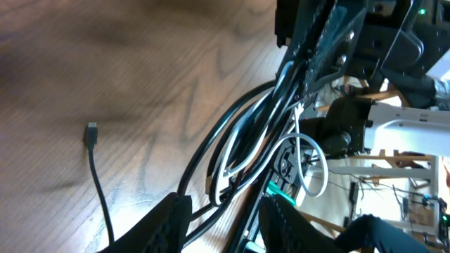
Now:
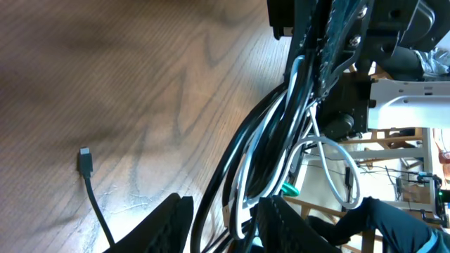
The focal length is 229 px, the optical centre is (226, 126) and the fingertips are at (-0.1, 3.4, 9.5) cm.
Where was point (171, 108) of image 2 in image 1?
[181, 114]
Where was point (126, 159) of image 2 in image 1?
[136, 158]
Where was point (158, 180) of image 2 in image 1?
[163, 180]
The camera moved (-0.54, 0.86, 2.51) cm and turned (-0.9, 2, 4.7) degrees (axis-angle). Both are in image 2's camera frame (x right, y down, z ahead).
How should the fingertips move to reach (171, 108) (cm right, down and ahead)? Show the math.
In image 1: (181, 114)
Lens distortion: small
Without the rotation = (181, 114) rotated by (0.9, -2, -4.7) degrees = (172, 114)
Shift in y = 114 - 108 = 6 px, too small to triangulate
Depth ≈ 32.0 cm
Right of the camera = (x - centre x) × depth / focal length = (171 - 226) × 32.0 / 229 = -7.7 cm
Down from the camera = (y - centre y) × depth / focal length = (108 - 126) × 32.0 / 229 = -2.5 cm
From the fingertips = (right, down, depth) - fingertips = (-7.7, -2.5, 32.0) - (-0.1, 3.4, 9.5) = (-7.6, -5.9, 22.5) cm
Is that point where the fingertips would close? no
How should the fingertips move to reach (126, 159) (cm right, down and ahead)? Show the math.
In image 1: (136, 158)
Lens distortion: small
Without the rotation = (136, 158) rotated by (0.9, -2, -4.7) degrees = (130, 162)
Shift in x = 130 - 126 = 4 px, too small to triangulate
Depth ≈ 27.0 cm
Right of the camera = (x - centre x) × depth / focal length = (126 - 226) × 27.0 / 229 = -11.8 cm
Down from the camera = (y - centre y) × depth / focal length = (159 - 126) × 27.0 / 229 = 3.9 cm
From the fingertips = (right, down, depth) - fingertips = (-11.8, 3.9, 27.0) - (-0.1, 3.4, 9.5) = (-11.7, 0.5, 17.5) cm
Is that point where the fingertips would close? no
